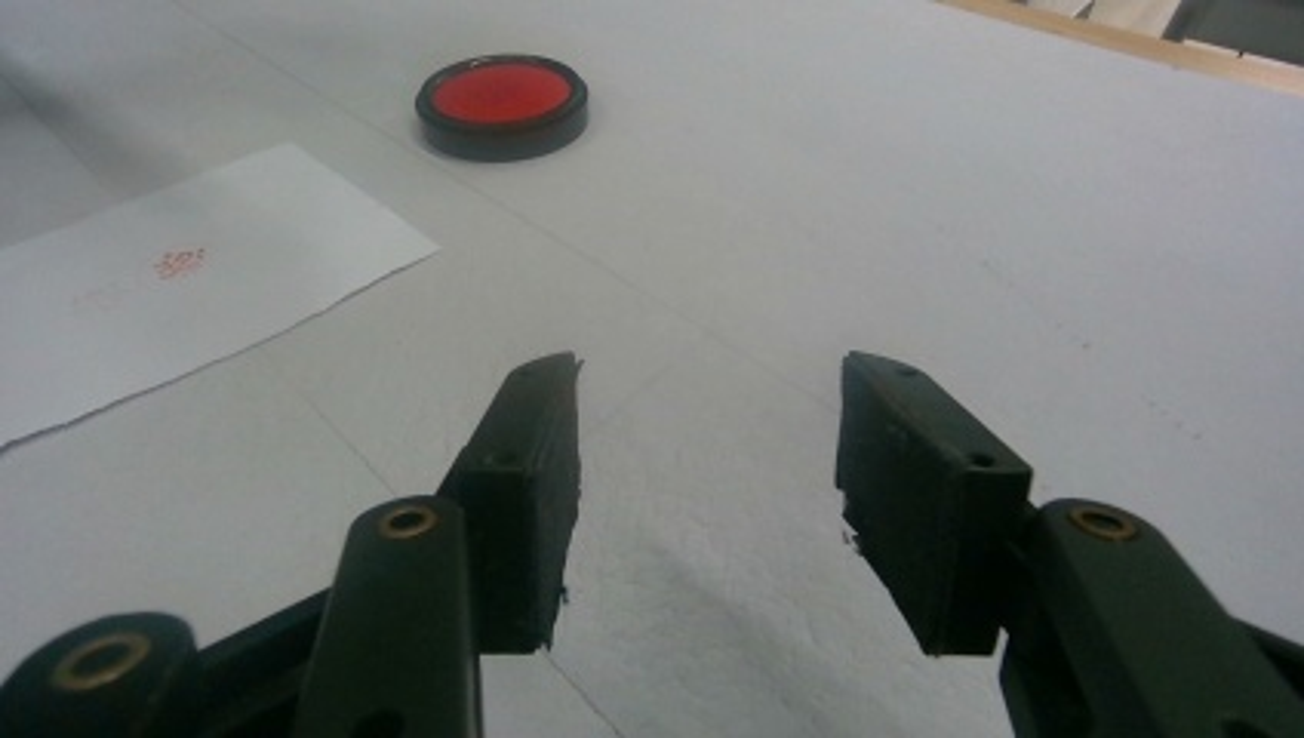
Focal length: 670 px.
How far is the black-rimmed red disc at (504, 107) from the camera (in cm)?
26.2
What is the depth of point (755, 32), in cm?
34.3
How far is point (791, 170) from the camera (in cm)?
25.2
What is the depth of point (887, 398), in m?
0.085
